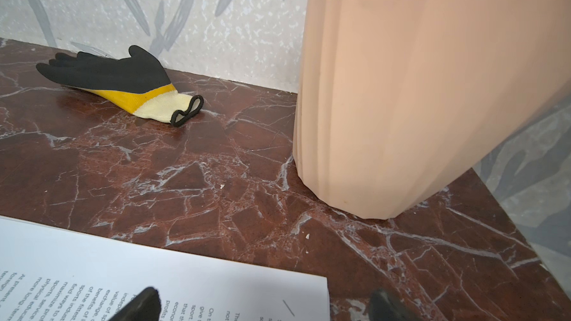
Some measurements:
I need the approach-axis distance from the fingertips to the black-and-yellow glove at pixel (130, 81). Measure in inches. Roughly 10 inches.
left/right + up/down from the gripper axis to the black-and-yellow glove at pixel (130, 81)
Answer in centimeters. Left by 19 centimeters, then up by 6 centimeters.
